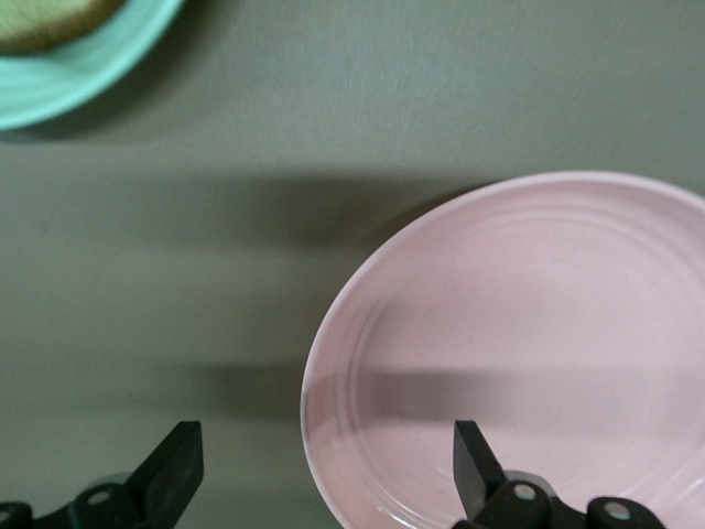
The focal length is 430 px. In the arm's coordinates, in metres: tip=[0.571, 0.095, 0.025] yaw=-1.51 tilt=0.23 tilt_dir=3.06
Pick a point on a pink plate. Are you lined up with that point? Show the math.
Pink plate: pixel (534, 311)
Going straight down, the gripper lands at: (332, 403)
Error right in the picture ≈ 0.085 m
Error up in the picture ≈ 0.036 m
Picture right, in the arm's axes = (cos(yaw), sin(yaw)) = (cos(-1.51), sin(-1.51)) = (0.061, -0.998)
Picture up, in the arm's axes = (-sin(yaw), cos(yaw)) = (0.998, 0.061)
Move = error right × picture right + error up × picture up = 0.085 × (0.061, -0.998) + 0.036 × (0.998, 0.061) = (0.041, -0.083) m
New position = tip + move = (0.571, 0.095) + (0.041, -0.083) = (0.612, 0.012) m
Length of the move = √(0.041² + (-0.083)²) = 0.093 m
Lined up (within 0.02 m)? 0.093 ≥ 0.02, so no
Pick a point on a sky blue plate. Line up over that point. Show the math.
Sky blue plate: pixel (42, 85)
Going straight down, the gripper lands at: (332, 403)
Error right in the picture ≈ -0.098 m
Error up in the picture ≈ 0.127 m
Picture right, in the arm's axes = (cos(yaw), sin(yaw)) = (cos(-1.51), sin(-1.51)) = (0.061, -0.998)
Picture up, in the arm's axes = (-sin(yaw), cos(yaw)) = (0.998, 0.061)
Move = error right × picture right + error up × picture up = -0.098 × (0.061, -0.998) + 0.127 × (0.998, 0.061) = (0.121, 0.106) m
New position = tip + move = (0.571, 0.095) + (0.121, 0.106) = (0.692, 0.201) m
Length of the move = √(0.121² + 0.106²) = 0.161 m
Lined up before moving (within 0.02 m)? 0.161 ≥ 0.02, so no
